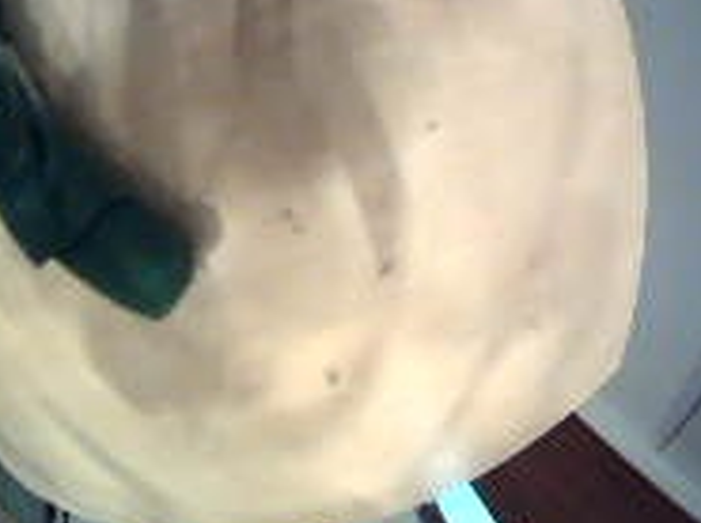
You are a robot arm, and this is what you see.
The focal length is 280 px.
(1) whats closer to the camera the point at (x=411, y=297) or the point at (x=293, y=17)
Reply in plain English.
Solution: That would be the point at (x=293, y=17).
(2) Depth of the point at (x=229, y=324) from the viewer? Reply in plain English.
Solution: Its depth is about 0.114 m.
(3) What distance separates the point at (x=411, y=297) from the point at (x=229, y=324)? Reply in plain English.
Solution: It's about 0.076 m.
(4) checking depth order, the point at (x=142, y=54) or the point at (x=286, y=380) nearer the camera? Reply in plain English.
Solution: the point at (x=142, y=54)
